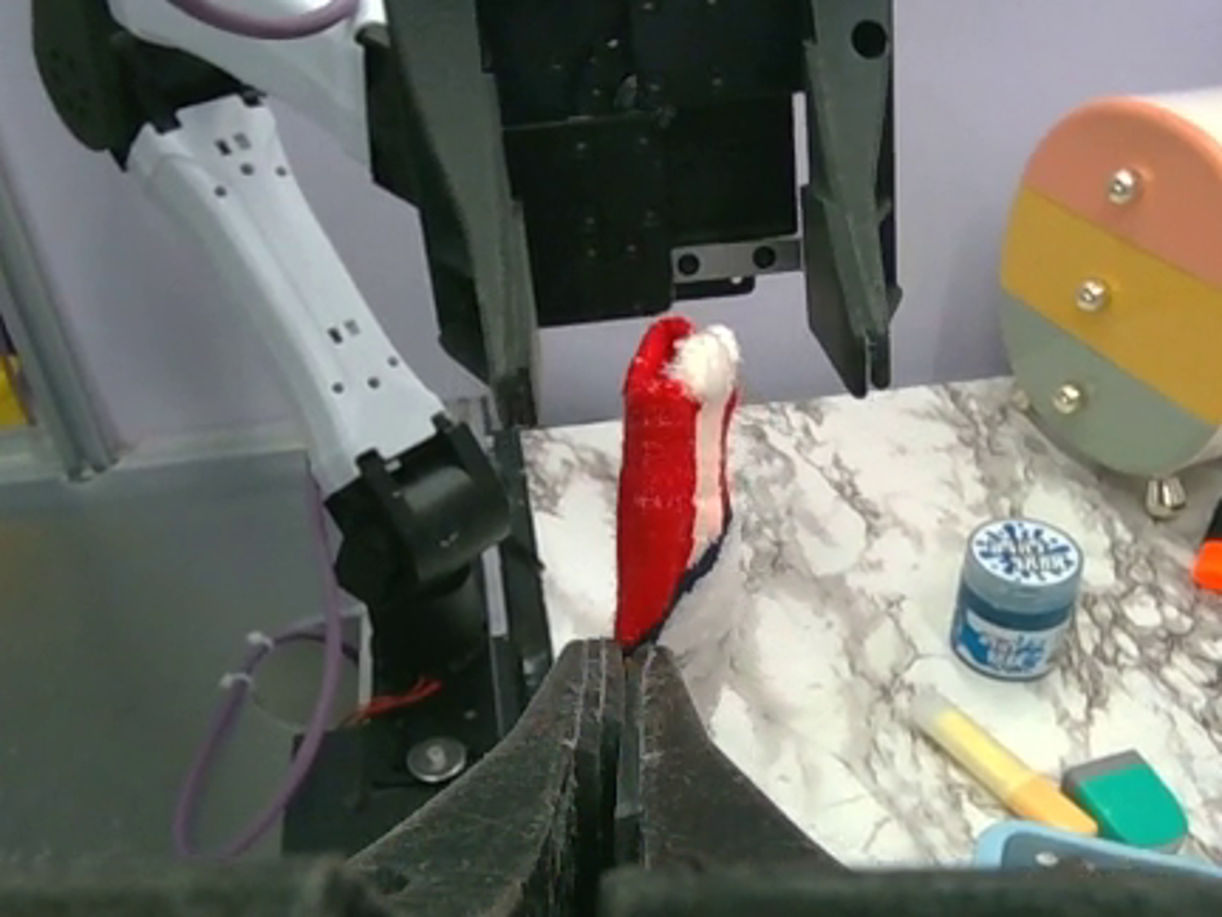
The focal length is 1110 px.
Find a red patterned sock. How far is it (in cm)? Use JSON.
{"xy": [677, 558], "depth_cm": 15.8}
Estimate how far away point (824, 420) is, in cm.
86.8
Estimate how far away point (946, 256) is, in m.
0.895
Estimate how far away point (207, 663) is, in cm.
65.9
